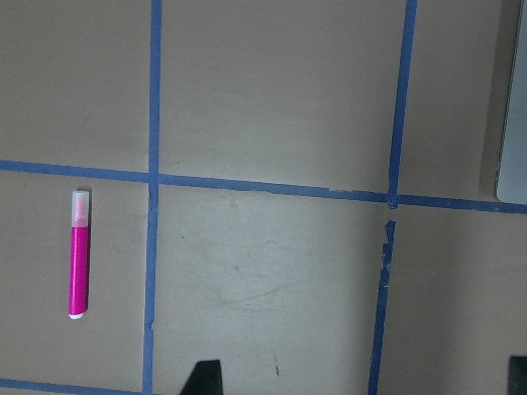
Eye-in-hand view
The pen at 79,235, relative to the gripper: left side or right side? Compared with the jaws, the pen at 79,235 is off to the left.
Would a 80 cm advance of the TCP along its approach vector fall short of the pen at 79,235? no
